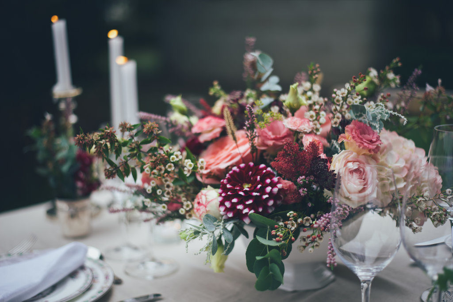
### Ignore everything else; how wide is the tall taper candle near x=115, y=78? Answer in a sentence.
The tall taper candle near x=115, y=78 measures 0.018 m across.

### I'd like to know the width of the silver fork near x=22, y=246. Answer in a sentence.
The width of the silver fork near x=22, y=246 is 0.021 m.

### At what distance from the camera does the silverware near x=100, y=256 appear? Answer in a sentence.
The silverware near x=100, y=256 appears at a camera distance of 1.032 m.

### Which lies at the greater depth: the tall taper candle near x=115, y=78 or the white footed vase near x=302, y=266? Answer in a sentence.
Checking the tall taper candle near x=115, y=78 against the white footed vase near x=302, y=266, the farther from the camera turns out to be the tall taper candle.

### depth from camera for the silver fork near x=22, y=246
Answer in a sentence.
The z-distance from the camera to the silver fork near x=22, y=246 is 1.063 m.

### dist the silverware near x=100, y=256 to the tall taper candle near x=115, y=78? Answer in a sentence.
Measured in 3D, the distance from the silverware near x=100, y=256 to the tall taper candle near x=115, y=78 is 0.371 m.

